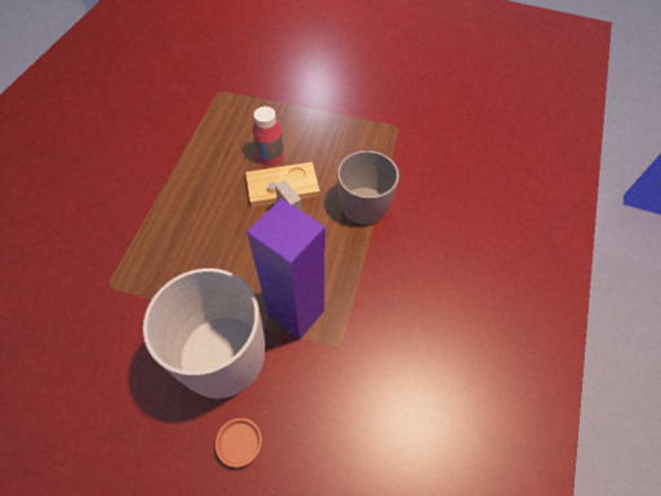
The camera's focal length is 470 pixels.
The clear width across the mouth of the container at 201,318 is 11 centimetres.
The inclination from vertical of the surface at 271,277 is 0°.
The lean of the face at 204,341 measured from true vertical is 90°.
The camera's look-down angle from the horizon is 59°.
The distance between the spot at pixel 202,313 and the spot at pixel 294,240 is 21 centimetres.
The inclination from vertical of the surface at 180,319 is 3°.
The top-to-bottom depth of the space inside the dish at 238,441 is 1 centimetre.
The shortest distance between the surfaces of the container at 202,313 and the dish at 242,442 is 3 centimetres.
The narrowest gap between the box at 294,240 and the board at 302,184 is 14 centimetres.
